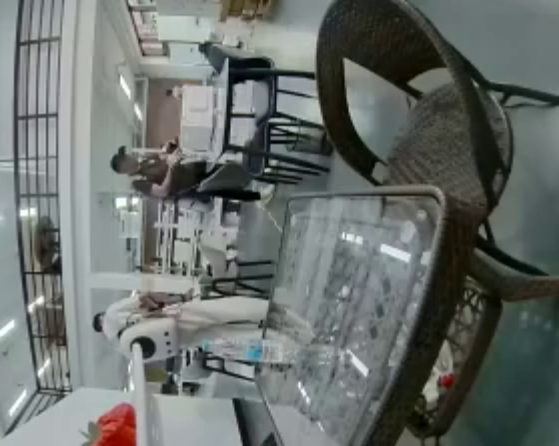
> Can you tell me which is farther away, the spot at 193,149 or the spot at 425,377?
The spot at 193,149.
> What is the distance between the camera and the spot at 93,373?
3.57 m.
> Along the viewing direction, how far away is the spot at 421,359?
0.38 m.
> Which one's nearer, the spot at 93,79 or the spot at 285,327?
The spot at 285,327.
> Check whether the distance from the camera to the spot at 73,443 exceeds 2.9 m. Write 1 for yes and 0 for no.
0
